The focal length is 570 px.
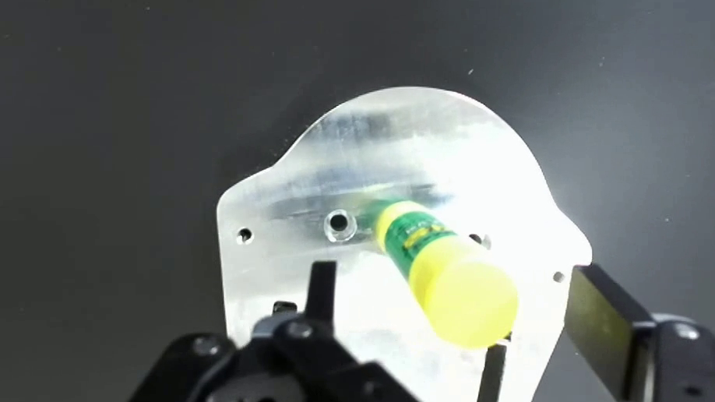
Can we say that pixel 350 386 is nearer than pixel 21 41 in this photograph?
Yes

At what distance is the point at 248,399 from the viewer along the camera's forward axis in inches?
4.35

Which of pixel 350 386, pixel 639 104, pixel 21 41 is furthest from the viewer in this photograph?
pixel 639 104

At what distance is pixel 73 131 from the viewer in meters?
0.285

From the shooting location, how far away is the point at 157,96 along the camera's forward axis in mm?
286

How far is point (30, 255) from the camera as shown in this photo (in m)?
0.292

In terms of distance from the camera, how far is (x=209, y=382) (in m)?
0.102

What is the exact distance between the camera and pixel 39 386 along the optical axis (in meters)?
0.302

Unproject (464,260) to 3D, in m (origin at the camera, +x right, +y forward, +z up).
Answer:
(0.034, 0.181, -0.019)

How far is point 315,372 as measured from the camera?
0.101m

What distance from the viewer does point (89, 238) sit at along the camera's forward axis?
293 mm

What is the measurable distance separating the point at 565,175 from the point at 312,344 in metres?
0.233

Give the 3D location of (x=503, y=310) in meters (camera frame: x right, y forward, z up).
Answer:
(0.046, 0.180, -0.035)

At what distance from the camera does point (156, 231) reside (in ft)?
0.969

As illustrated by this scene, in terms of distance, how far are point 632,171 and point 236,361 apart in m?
0.267

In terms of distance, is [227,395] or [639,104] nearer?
[227,395]

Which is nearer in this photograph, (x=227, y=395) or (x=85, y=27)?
(x=227, y=395)

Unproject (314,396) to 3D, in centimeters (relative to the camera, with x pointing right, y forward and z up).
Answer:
(-0.8, 9.8, -3.4)

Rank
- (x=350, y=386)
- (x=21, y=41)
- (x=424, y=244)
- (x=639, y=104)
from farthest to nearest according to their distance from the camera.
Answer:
1. (x=639, y=104)
2. (x=21, y=41)
3. (x=424, y=244)
4. (x=350, y=386)

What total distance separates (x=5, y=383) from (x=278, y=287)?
6.29 inches

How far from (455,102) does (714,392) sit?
0.203m

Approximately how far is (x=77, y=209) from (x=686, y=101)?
323 mm

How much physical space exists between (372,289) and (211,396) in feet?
0.629
